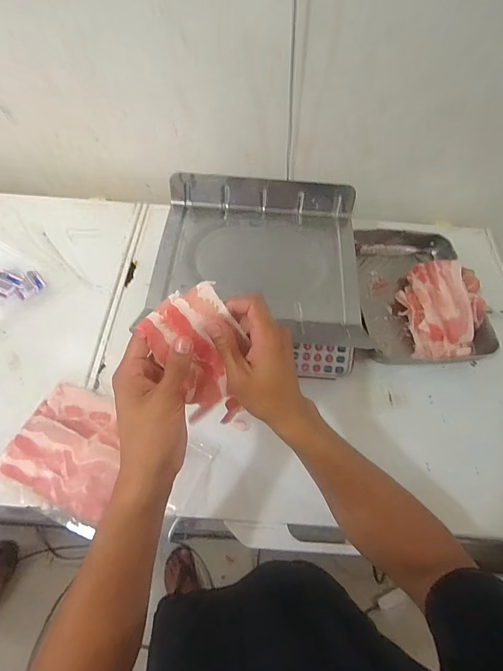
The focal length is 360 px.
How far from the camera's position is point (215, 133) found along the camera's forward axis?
764 mm

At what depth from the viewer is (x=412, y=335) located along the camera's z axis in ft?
2.198

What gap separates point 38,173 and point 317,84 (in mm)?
691

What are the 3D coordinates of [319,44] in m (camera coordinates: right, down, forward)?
(0.115, -0.497, 0.613)

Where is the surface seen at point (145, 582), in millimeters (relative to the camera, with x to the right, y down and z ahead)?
(-100, 232, 338)

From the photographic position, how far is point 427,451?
0.580 meters

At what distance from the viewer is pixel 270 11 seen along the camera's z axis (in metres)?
0.574

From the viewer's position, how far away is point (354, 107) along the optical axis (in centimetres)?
68.1

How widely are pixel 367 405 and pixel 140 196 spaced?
0.727 metres

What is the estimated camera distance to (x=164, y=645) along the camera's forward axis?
2.073 ft

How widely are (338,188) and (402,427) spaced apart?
0.439 meters

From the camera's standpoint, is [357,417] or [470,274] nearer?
[357,417]

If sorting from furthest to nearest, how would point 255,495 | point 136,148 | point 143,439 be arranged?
point 136,148 → point 255,495 → point 143,439

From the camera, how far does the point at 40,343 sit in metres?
0.660

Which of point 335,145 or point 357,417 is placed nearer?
point 357,417

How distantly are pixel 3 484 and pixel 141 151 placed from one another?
70.1 centimetres

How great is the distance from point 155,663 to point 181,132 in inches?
39.04

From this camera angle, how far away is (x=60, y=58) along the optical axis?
66.7 cm

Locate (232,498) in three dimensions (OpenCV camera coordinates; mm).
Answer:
(-29, 246, 544)

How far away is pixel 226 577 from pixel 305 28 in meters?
1.595

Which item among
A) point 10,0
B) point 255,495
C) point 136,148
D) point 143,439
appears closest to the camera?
point 143,439

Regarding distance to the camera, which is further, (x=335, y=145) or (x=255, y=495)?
(x=335, y=145)

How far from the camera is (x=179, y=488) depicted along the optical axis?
0.535m
